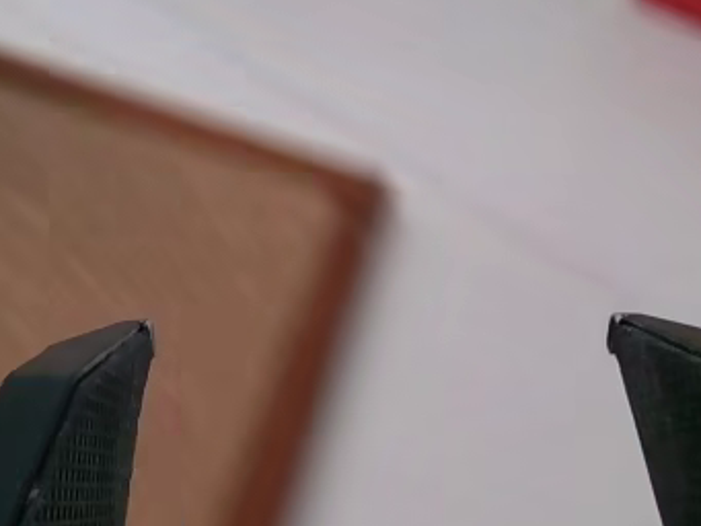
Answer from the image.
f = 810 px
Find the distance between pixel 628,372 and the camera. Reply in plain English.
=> Measured from the camera, pixel 628,372 is 10.4 cm away.
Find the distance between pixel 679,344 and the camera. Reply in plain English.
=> Measured from the camera, pixel 679,344 is 9.0 cm away.
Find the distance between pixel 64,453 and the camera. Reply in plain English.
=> Measured from the camera, pixel 64,453 is 6.8 cm away.
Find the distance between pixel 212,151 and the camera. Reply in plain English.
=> Measured from the camera, pixel 212,151 is 29.4 cm away.
